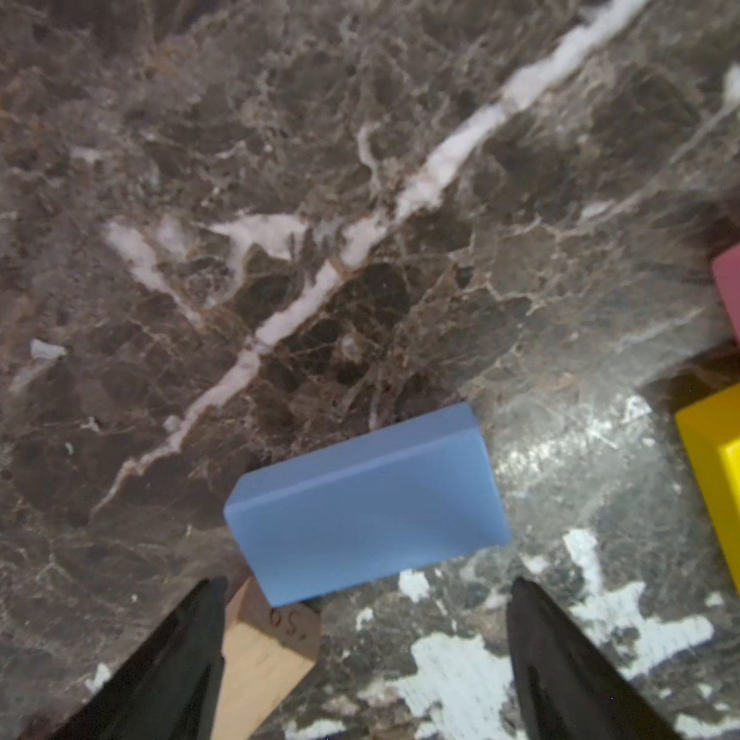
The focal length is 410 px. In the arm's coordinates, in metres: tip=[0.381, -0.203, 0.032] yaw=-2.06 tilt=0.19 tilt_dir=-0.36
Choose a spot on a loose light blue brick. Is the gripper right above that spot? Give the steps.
Loose light blue brick: pixel (364, 507)
Where the gripper would land: (366, 590)
Gap right in the image ~ 0.000 m
Gap up in the image ~ 0.021 m
Image right, in the arm's axes = (cos(yaw), sin(yaw)) = (cos(-2.06), sin(-2.06)) = (-0.470, -0.883)
Image up, in the arm's axes = (-sin(yaw), cos(yaw)) = (0.883, -0.470)
Move = gap right * image right + gap up * image up = 0.000 * (-0.470, -0.883) + 0.021 * (0.883, -0.470) = (0.019, -0.010) m
New position = tip + move = (0.381, -0.203) + (0.019, -0.010) = (0.400, -0.213) m
Distance to move = sqrt(0.019**2 + (-0.010)**2) = 0.021 m
Lined up (within 0.02 m)? 0.021 >= 0.02, so no
